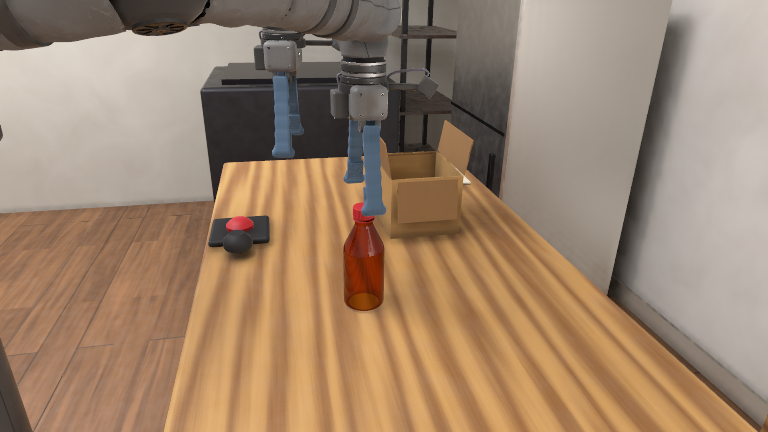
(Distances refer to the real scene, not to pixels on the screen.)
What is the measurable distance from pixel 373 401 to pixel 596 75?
152.9cm

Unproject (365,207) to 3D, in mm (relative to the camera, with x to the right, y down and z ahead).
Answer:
(-26, -12, 713)

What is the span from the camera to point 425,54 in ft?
10.554

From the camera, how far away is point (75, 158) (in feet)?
9.949

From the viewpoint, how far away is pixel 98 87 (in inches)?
114.51

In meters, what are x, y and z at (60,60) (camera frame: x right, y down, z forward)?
(-1.762, -0.847, 2.817)

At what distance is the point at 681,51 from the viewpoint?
1877 millimetres

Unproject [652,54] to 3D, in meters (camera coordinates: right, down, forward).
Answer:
(0.930, -0.560, 1.792)

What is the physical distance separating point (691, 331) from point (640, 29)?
110.9 centimetres

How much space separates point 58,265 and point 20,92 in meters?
1.058

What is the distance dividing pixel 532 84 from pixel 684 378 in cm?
124.0

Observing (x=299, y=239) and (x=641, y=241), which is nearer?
(x=299, y=239)

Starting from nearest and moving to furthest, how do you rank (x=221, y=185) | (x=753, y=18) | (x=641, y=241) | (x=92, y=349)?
(x=221, y=185)
(x=753, y=18)
(x=92, y=349)
(x=641, y=241)

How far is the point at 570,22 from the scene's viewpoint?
1.686 m

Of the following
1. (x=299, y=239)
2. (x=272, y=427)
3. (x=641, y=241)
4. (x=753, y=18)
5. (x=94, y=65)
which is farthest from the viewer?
(x=94, y=65)

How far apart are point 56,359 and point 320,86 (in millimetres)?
1505

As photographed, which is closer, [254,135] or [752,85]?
[752,85]

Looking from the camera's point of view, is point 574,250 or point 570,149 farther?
point 574,250

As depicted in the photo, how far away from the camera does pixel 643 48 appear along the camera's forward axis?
177.6 centimetres

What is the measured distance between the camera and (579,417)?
2.080 ft

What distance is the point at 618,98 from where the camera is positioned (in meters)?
1.833

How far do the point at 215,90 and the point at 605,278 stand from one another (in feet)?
6.053

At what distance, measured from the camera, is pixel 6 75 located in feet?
9.160
